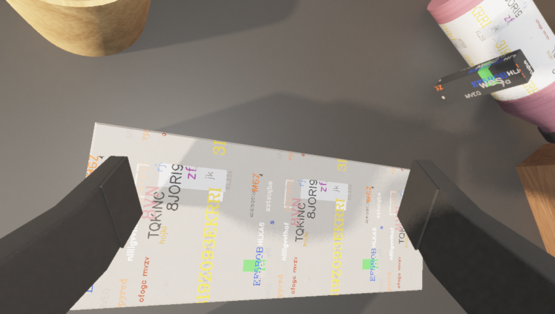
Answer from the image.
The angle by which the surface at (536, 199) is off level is 90 deg.
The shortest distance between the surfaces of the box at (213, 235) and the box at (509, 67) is 4.3 inches.
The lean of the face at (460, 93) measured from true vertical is 0 deg.
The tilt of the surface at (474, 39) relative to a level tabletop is 89 deg.
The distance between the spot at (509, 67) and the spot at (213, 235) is 8.7 inches.
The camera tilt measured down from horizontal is 66 deg.
